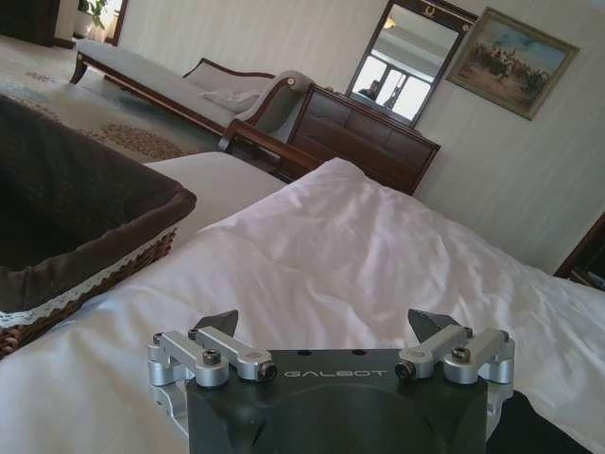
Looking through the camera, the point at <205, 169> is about 1.37m away.
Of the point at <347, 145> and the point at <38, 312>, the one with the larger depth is the point at <347, 145>.
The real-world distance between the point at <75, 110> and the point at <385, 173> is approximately 2.32m.
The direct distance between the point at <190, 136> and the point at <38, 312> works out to 3.05m.
